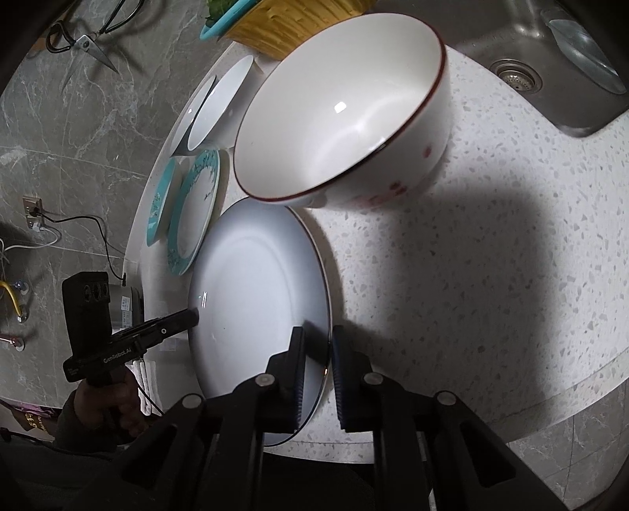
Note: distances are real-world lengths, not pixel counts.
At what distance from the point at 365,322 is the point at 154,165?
66.8 centimetres

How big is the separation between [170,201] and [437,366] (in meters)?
0.475

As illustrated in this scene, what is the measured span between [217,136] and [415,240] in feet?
0.636

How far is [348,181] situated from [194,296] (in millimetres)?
227

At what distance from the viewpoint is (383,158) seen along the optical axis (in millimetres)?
62

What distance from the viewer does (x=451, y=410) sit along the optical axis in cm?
5.9

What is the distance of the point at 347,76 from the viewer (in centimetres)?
11.4

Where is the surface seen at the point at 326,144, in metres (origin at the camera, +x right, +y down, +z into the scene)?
(0.009, -0.089, 0.148)

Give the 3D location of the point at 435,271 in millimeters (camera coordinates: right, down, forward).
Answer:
(62, -1, 112)

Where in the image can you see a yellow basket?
(291, 19)

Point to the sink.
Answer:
(550,59)

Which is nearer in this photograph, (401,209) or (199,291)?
(401,209)

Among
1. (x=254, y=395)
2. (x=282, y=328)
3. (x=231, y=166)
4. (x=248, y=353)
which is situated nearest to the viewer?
(x=254, y=395)

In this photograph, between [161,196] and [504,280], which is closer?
[504,280]

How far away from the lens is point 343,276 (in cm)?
15.0

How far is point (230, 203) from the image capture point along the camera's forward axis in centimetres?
25.3

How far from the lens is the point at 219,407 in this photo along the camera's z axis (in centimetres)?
6.8

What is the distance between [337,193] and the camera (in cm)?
7.7

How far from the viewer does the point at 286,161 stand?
0.448ft
